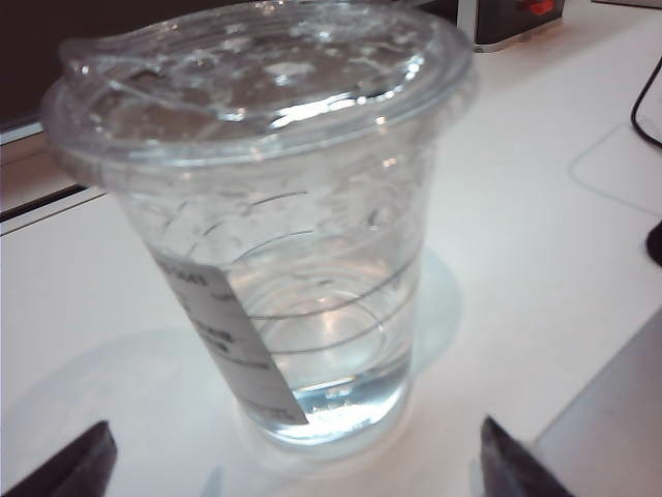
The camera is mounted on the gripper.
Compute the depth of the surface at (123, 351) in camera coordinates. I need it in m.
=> Around 0.206 m.
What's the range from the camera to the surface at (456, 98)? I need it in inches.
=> Its depth is about 14.3 in.
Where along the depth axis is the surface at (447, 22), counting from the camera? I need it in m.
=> 0.458 m.
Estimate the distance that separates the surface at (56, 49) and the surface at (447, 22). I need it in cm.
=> They're about 34.9 cm apart.
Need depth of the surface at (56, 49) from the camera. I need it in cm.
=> Estimated at 38.6 cm.
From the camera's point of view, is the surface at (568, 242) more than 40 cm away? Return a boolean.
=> False
